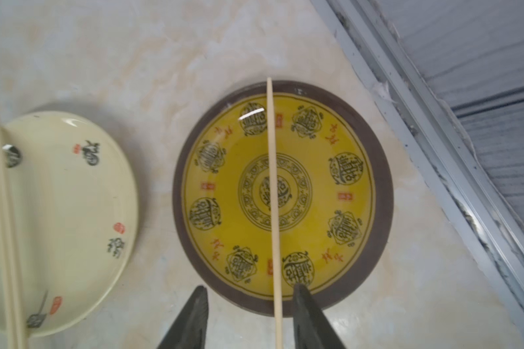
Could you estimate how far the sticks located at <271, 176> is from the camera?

About 14.8 cm.

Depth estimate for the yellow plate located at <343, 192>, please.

About 15.7 cm.

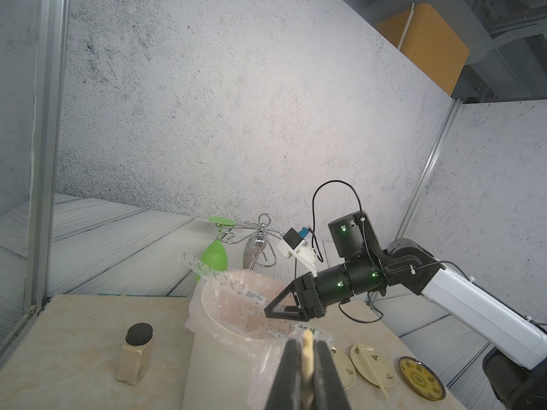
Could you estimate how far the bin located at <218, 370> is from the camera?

About 35.3 cm.

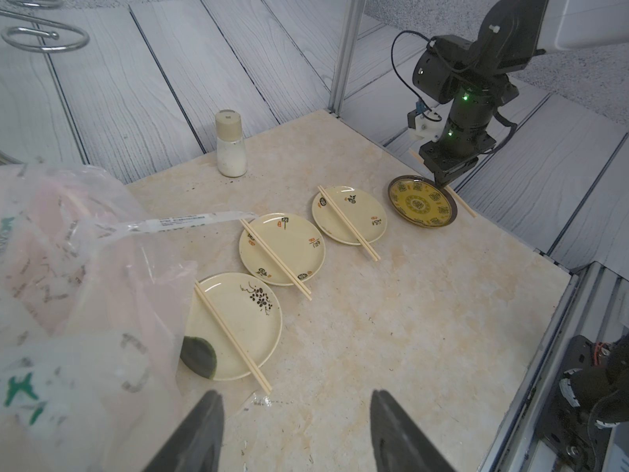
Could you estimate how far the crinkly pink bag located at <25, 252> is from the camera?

About 15.1 cm.

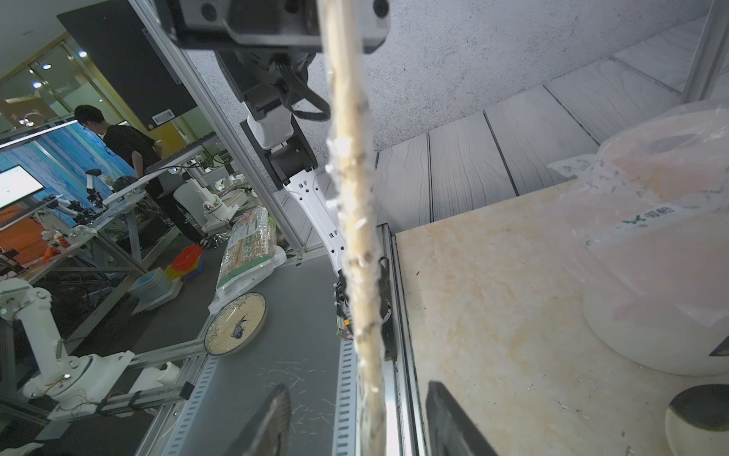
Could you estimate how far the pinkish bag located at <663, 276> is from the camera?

About 22.9 cm.

